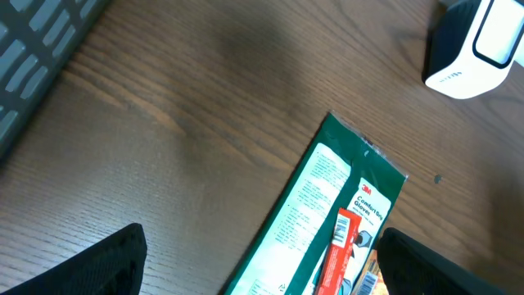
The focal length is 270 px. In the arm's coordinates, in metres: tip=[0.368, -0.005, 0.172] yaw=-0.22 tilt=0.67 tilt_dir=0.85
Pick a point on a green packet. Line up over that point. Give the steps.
Green packet: at (345, 177)
Where the gripper would land: (196, 202)
Offset right in the image ≈ 0.166 m
Offset up in the image ≈ 0.027 m
Image right, in the arm's axes = (cos(yaw), sin(yaw)) = (cos(-0.22), sin(-0.22)) = (0.976, -0.218)
Image up, in the arm's axes = (-sin(yaw), cos(yaw)) = (0.218, 0.976)
Move = offset right * image right + offset up * image up = 0.166 * (0.976, -0.218) + 0.027 * (0.218, 0.976) = (0.168, -0.010) m
New position = tip + move = (0.368, -0.005) + (0.168, -0.010) = (0.536, -0.015) m
Length of the move = sqrt(0.168^2 + (-0.010)^2) = 0.168 m
Already lined up (within 0.02 m)? 0.168 >= 0.02, so no
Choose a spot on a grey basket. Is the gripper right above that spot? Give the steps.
Grey basket: at (44, 24)
Where the gripper would land: (196, 202)
Offset right in the image ≈ -0.104 m
Offset up in the image ≈ 0.114 m
Image right, in the arm's axes = (cos(yaw), sin(yaw)) = (cos(-0.22), sin(-0.22)) = (0.976, -0.218)
Image up, in the arm's axes = (-sin(yaw), cos(yaw)) = (0.218, 0.976)
Move = offset right * image right + offset up * image up = -0.104 * (0.976, -0.218) + 0.114 * (0.218, 0.976) = (-0.077, 0.134) m
New position = tip + move = (0.368, -0.005) + (-0.077, 0.134) = (0.291, 0.129) m
Length of the move = sqrt((-0.077)^2 + 0.134^2) = 0.155 m
Lined up (within 0.02 m)? 0.155 >= 0.02, so no
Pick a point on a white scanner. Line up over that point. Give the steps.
White scanner: at (473, 41)
Where the gripper would land: (196, 202)
Offset right in the image ≈ 0.324 m
Offset up in the image ≈ 0.197 m
Image right, in the arm's axes = (cos(yaw), sin(yaw)) = (cos(-0.22), sin(-0.22)) = (0.976, -0.218)
Image up, in the arm's axes = (-sin(yaw), cos(yaw)) = (0.218, 0.976)
Move = offset right * image right + offset up * image up = 0.324 * (0.976, -0.218) + 0.197 * (0.218, 0.976) = (0.359, 0.122) m
New position = tip + move = (0.368, -0.005) + (0.359, 0.122) = (0.727, 0.117) m
Length of the move = sqrt(0.359^2 + 0.122^2) = 0.379 m
Already lined up (within 0.02 m)? 0.379 >= 0.02, so no
